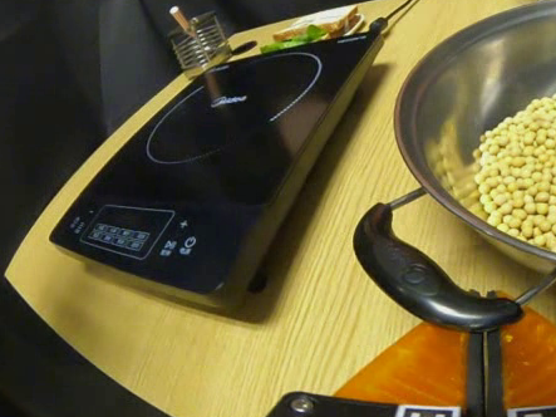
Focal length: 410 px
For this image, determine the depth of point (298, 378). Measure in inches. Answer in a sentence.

Point (298, 378) lies at roughly 7.9 in from the camera.

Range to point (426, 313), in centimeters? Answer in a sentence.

The estimated depth of point (426, 313) from the camera is 11.7 cm.

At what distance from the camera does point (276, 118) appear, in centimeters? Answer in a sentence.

In this image, the depth of point (276, 118) is roughly 31.7 cm.

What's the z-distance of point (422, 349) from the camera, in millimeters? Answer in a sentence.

Point (422, 349) appears at a camera distance of 113 mm.

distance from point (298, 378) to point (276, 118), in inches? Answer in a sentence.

As the crow flies, point (298, 378) to point (276, 118) is 8.5 in.

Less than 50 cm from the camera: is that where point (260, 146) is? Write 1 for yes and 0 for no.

1

